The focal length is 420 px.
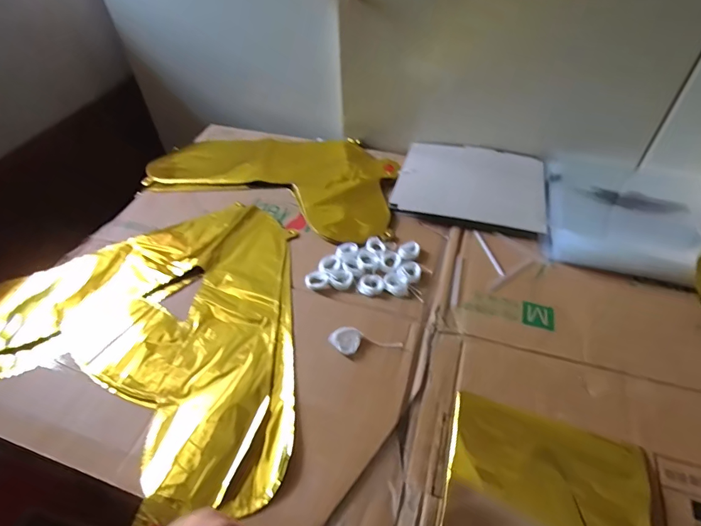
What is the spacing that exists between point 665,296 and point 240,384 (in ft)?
1.620

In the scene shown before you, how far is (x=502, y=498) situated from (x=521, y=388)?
11.0cm

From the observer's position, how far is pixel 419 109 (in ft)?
2.464

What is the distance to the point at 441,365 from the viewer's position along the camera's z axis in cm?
44.5

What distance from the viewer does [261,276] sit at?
0.530 m

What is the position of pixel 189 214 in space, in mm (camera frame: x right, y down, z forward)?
(-246, -73, 640)

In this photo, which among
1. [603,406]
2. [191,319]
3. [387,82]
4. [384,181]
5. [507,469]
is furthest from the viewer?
[387,82]

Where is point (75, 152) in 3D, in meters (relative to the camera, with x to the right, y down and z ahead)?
(-0.552, -0.222, 0.838)

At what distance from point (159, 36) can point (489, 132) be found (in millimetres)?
868

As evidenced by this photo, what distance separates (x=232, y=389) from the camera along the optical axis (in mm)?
427

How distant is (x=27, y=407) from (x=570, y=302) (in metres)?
0.601

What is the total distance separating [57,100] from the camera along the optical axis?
1152 mm

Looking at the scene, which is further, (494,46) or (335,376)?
(494,46)

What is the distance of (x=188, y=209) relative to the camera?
0.644 metres

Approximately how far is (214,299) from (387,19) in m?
0.491

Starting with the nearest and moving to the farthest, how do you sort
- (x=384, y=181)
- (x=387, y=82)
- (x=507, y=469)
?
(x=507, y=469), (x=384, y=181), (x=387, y=82)

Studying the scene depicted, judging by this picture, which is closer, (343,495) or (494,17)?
(343,495)

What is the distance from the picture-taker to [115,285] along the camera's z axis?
0.498 meters

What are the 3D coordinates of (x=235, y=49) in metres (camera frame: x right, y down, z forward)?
(-0.369, -0.681, 1.342)

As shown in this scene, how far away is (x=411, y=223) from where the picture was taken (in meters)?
0.597

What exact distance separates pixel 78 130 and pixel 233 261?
1.842 ft

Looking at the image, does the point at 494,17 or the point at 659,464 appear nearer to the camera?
the point at 659,464

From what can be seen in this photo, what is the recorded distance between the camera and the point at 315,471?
0.377m
